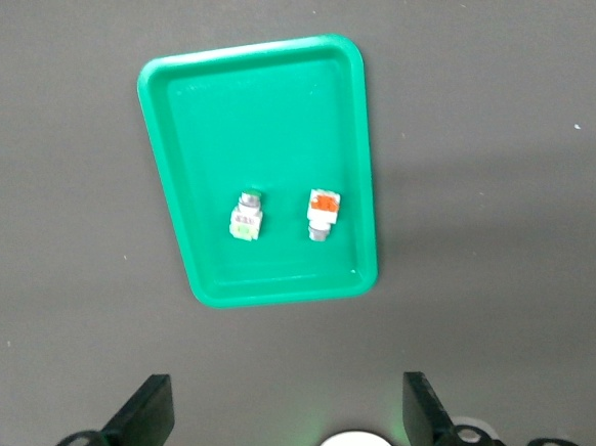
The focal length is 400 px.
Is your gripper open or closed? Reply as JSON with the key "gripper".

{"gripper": "open"}

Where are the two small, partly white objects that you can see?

In the green tray

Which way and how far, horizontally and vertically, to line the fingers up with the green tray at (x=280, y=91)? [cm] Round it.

left by 3cm; up by 23cm

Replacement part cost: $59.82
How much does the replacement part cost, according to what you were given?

The replacement part costs $59.82.

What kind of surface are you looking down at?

It is a plain, dark grey flat surface with a few small specks on it.

